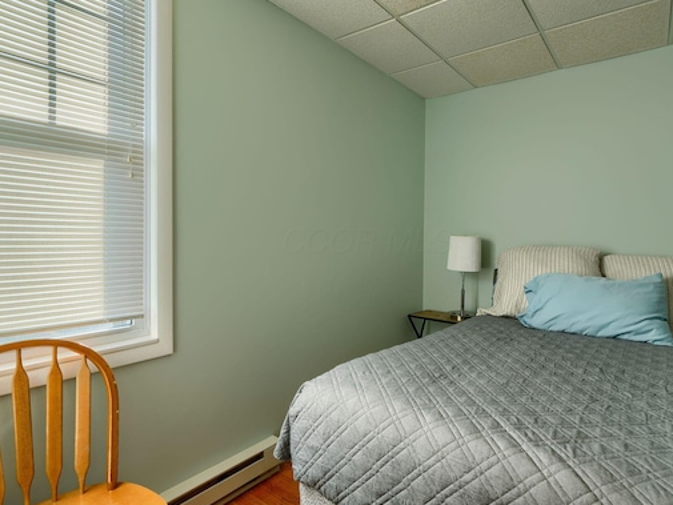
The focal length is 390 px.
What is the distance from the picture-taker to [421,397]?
1195 millimetres

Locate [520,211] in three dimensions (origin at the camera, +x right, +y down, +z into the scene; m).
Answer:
(1.38, -0.31, 2.76)

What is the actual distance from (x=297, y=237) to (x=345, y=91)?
3.43ft

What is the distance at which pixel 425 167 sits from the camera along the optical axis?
3.27 meters

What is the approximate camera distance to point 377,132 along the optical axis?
2768 millimetres

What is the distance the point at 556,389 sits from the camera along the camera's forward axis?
4.09ft

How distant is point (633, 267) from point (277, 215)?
2.08 m

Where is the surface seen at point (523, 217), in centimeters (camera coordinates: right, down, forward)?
(139, -26, 274)

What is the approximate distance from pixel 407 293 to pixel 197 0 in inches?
92.6

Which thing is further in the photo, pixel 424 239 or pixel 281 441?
pixel 424 239

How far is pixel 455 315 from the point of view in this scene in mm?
2955

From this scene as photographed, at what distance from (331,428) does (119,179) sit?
4.00ft

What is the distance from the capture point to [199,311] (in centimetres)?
180

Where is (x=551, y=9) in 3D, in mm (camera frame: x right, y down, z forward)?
(1127, -1272, 1891)

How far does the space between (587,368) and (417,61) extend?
214 centimetres

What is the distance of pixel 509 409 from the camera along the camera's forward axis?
111 cm

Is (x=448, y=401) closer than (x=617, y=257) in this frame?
Yes

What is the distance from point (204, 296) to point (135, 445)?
62 centimetres

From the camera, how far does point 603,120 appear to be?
7.89 ft

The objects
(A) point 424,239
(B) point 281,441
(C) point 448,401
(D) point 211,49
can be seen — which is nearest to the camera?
(C) point 448,401

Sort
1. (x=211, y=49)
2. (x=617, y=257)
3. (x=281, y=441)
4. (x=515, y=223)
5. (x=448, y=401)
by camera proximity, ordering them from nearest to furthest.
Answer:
(x=448, y=401) → (x=281, y=441) → (x=211, y=49) → (x=617, y=257) → (x=515, y=223)

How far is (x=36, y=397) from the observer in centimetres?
136

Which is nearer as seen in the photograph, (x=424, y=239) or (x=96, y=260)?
(x=96, y=260)
